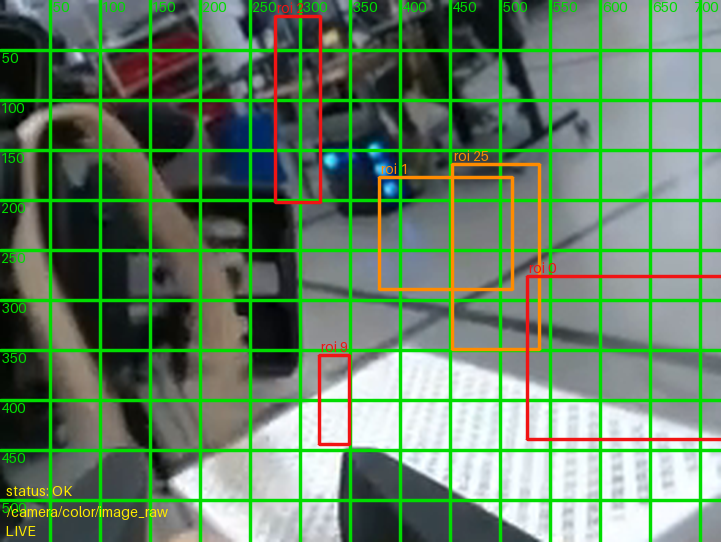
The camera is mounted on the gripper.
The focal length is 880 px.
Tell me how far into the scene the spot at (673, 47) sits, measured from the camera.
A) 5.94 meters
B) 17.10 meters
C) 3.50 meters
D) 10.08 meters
A

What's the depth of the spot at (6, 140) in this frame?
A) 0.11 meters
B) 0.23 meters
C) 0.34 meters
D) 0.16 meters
D

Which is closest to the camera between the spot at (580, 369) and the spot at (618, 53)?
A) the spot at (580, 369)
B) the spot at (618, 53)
A

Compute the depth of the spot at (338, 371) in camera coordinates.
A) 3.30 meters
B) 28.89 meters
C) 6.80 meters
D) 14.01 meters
A

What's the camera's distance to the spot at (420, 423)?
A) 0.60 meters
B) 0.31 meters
A

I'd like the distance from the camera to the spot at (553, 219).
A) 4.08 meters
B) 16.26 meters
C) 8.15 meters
A

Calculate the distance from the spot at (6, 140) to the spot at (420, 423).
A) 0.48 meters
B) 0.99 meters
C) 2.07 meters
A

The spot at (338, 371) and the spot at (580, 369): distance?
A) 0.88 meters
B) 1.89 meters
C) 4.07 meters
A

